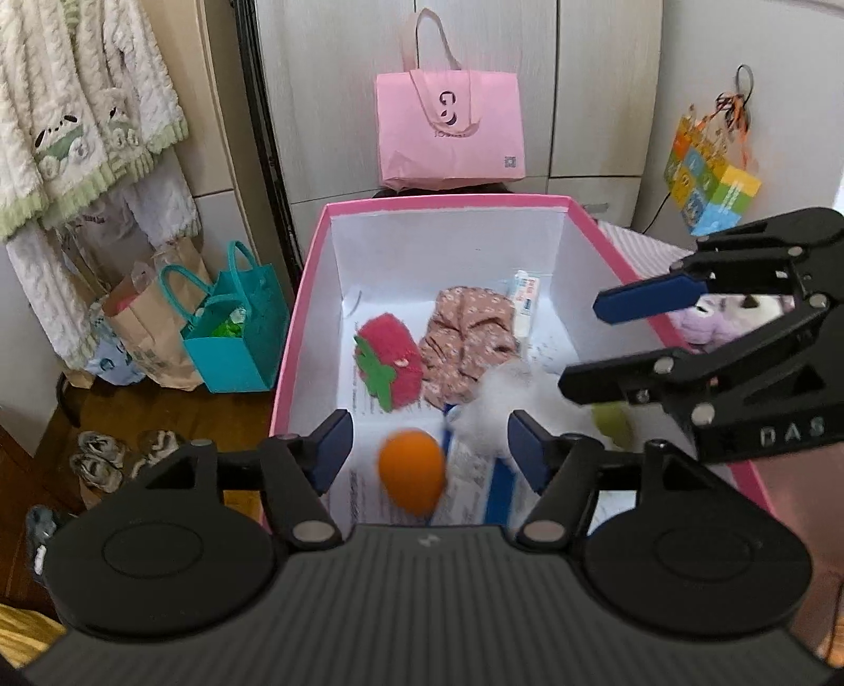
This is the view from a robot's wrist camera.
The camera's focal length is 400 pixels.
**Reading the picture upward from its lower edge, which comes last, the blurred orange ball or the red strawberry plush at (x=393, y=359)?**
the red strawberry plush

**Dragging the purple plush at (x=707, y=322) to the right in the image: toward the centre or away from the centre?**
away from the centre

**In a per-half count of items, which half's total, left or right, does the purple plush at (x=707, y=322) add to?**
right

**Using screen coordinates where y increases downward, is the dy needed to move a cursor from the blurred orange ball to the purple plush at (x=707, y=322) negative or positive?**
negative

